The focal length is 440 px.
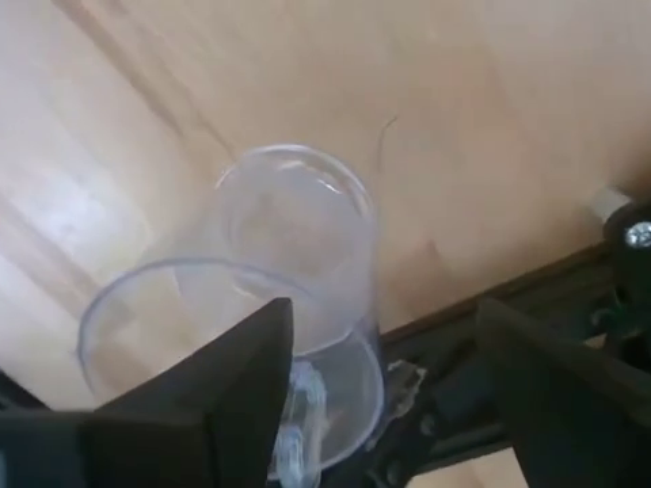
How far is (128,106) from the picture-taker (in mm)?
172

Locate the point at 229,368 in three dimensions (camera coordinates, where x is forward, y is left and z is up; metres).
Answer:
(0.066, 0.014, -0.018)

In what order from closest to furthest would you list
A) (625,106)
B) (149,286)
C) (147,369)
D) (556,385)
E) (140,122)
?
(556,385) < (625,106) < (140,122) < (149,286) < (147,369)

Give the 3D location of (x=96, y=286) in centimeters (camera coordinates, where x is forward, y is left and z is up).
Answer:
(21.7, 10.9, -2.0)

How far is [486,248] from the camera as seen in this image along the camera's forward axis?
18.3 centimetres

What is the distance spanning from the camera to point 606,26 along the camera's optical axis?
0.137 m

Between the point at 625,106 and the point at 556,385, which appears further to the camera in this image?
the point at 625,106

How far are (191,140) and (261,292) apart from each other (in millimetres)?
70

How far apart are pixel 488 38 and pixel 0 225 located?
0.711 feet

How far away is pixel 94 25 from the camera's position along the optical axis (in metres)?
0.159

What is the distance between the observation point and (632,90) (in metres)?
0.145

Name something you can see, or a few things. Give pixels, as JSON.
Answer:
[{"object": "clear cup", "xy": [300, 233]}]

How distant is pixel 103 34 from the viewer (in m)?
0.160

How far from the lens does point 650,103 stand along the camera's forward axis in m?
0.147

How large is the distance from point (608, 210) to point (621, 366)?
121mm

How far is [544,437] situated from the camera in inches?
2.97

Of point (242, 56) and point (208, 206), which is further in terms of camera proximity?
point (208, 206)

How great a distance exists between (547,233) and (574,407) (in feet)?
0.406
